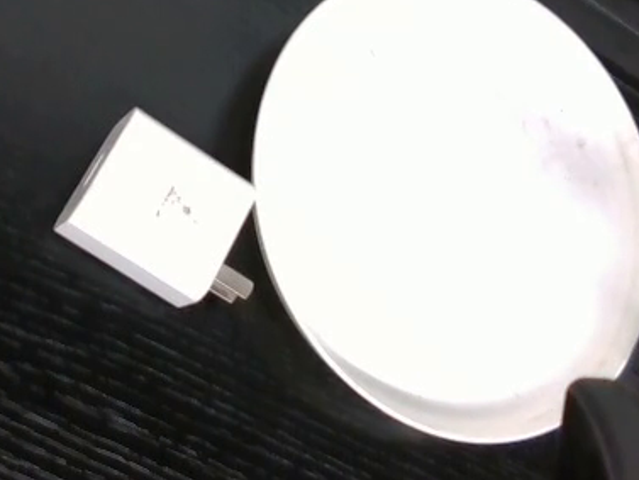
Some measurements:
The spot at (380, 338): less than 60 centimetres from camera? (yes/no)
yes

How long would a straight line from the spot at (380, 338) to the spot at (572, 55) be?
15.9 centimetres

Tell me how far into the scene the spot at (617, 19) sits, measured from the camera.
46.8 centimetres

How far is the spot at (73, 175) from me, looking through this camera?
36.2 centimetres

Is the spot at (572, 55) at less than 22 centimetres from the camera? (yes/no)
no

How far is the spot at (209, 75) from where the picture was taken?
39.6 centimetres

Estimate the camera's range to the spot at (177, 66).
39.1 centimetres

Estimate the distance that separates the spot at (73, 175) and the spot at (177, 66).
6.2 centimetres

